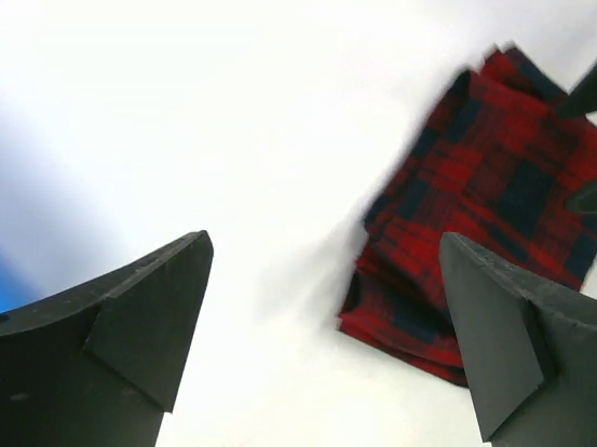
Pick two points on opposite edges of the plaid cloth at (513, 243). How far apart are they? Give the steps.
Real size ≈ 19.6 cm
Endpoints: (398, 169), (580, 287)
Apparent size = √((580 − 398)² + (287 − 169)²) = 217 px
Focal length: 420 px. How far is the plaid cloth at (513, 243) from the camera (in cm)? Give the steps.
Depth = focal length × real size / apparent size = 420 × 19.6 / 217 = 37.9 cm
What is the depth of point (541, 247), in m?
0.378
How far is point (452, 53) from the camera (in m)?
0.440
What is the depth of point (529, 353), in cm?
8.2
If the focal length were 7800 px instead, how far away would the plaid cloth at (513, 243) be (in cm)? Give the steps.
Depth = focal length × real size / apparent size = 7800 × 19.6 / 217 = 704.5 cm
